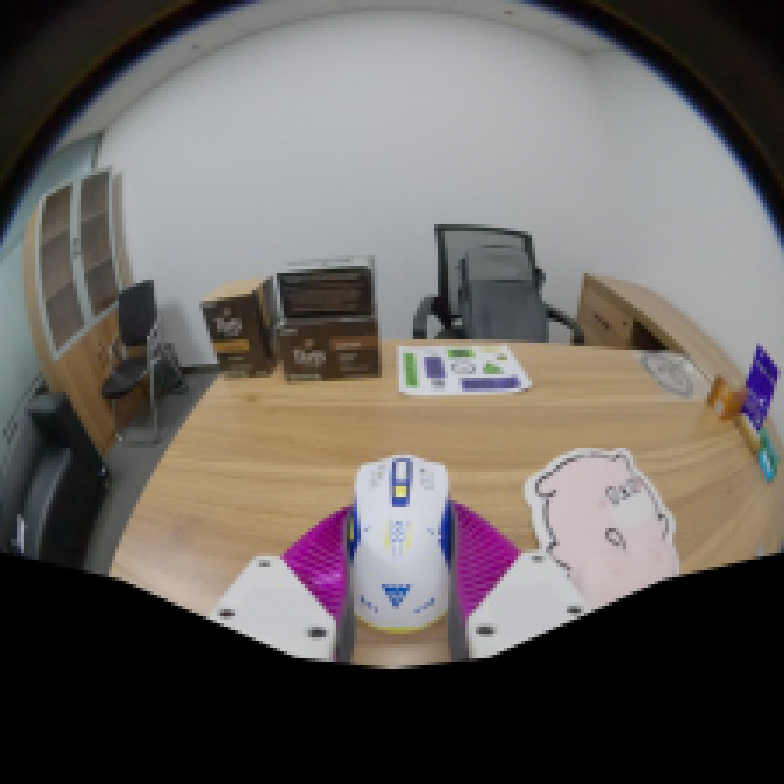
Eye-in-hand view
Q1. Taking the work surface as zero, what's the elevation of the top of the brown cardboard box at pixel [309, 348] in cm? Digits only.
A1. 9.4

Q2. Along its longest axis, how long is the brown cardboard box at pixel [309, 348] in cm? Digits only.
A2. 15.3

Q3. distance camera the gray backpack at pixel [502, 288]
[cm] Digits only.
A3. 105.5

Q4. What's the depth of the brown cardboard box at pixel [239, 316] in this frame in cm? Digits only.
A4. 42.6

